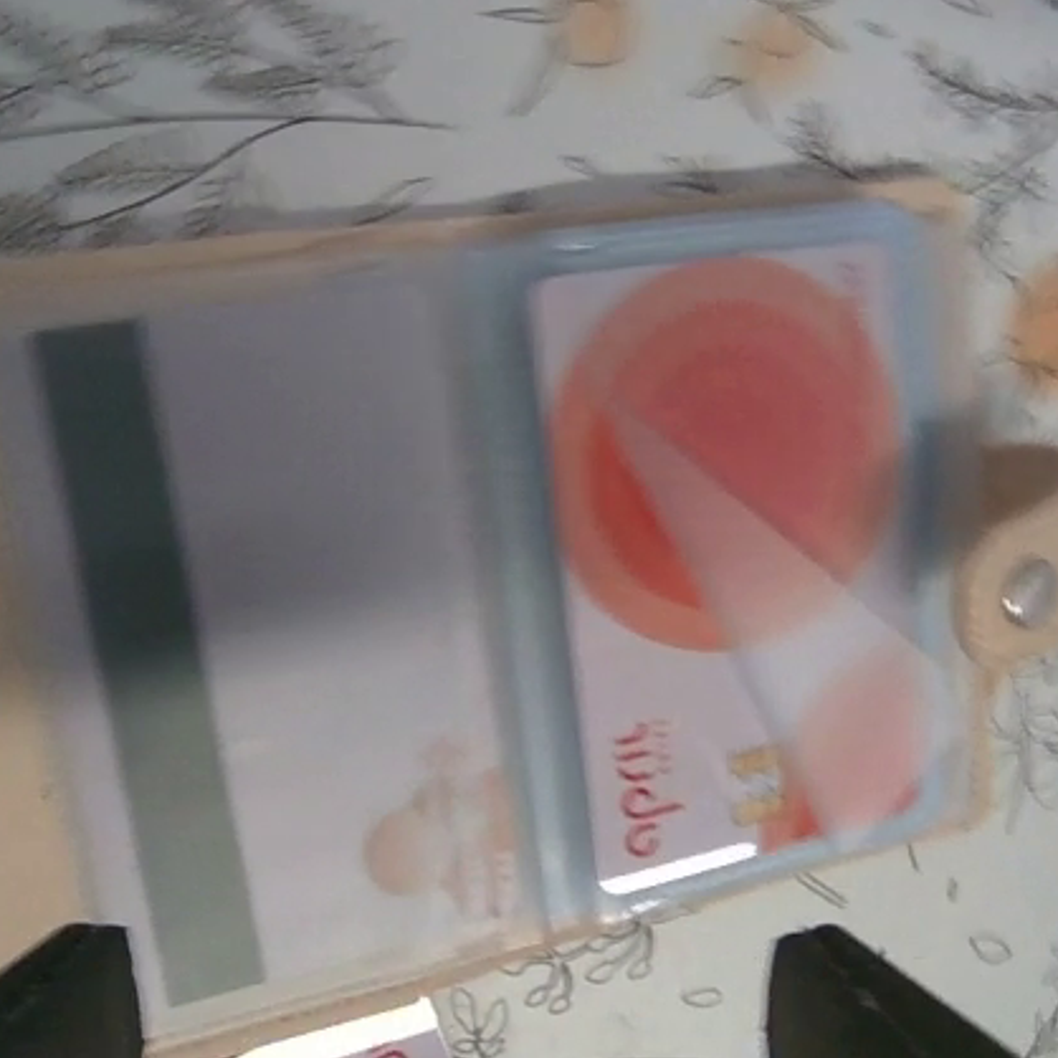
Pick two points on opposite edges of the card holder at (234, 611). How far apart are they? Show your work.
Actual size ≈ 10.0 cm
Opposite edges: (411, 222), (558, 939)
Size in pixels = √((558 − 411)² + (939 − 222)²) = 732 px
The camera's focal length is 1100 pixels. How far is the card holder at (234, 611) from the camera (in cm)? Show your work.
Distance = focal length × actual size ÷ size in pixels = 1100 × 10.0 ÷ 732 = 15.0 cm
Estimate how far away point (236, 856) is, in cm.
14.1
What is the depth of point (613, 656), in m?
0.150
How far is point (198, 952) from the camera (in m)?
0.141
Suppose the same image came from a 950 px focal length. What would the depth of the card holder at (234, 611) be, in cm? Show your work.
Distance = focal length × actual size ÷ size in pixels = 950 × 10.0 ÷ 732 = 13.0 cm
